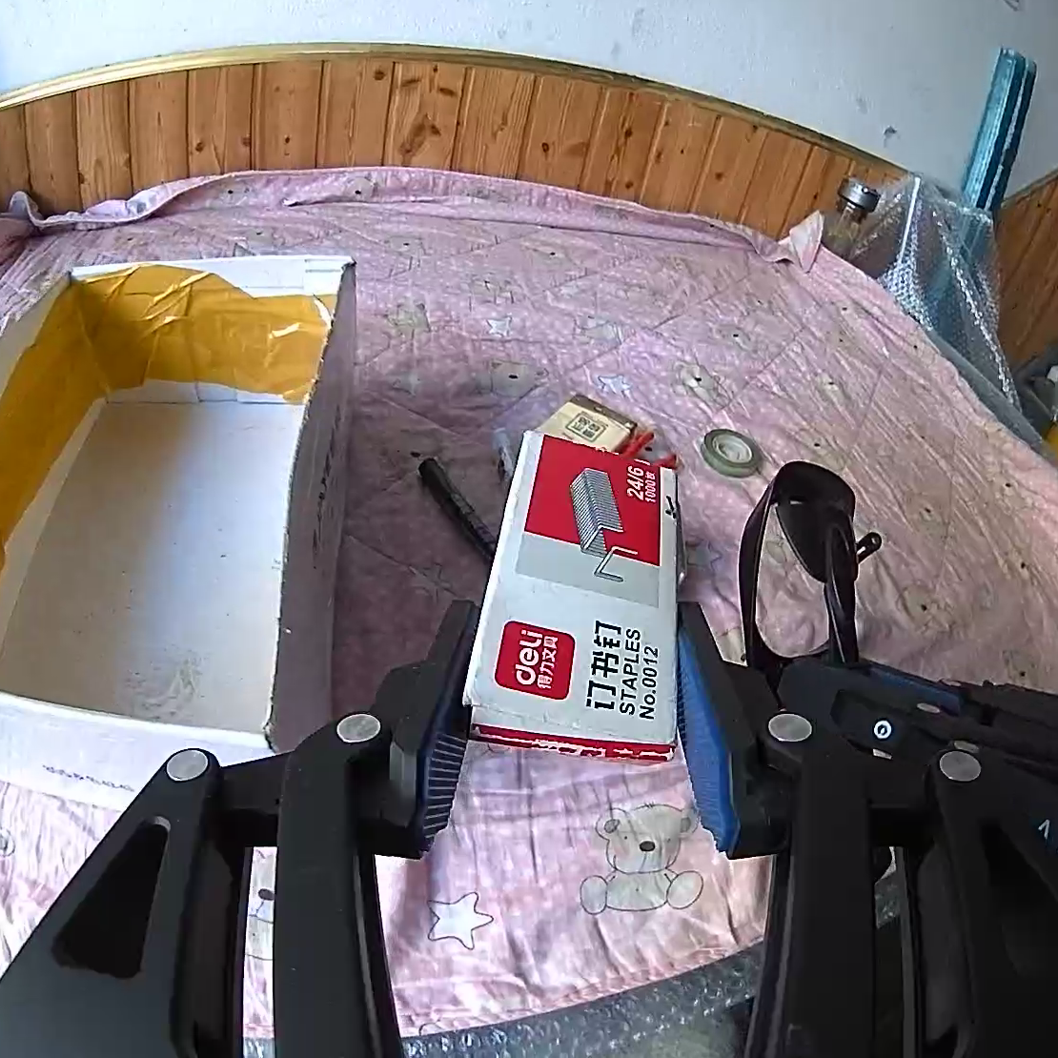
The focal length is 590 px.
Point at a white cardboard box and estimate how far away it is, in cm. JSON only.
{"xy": [575, 660], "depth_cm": 9.9}
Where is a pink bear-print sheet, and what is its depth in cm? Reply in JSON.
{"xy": [570, 884], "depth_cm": 21.3}
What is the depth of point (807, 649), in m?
0.338
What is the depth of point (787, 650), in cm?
33.3
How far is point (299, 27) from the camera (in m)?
0.511
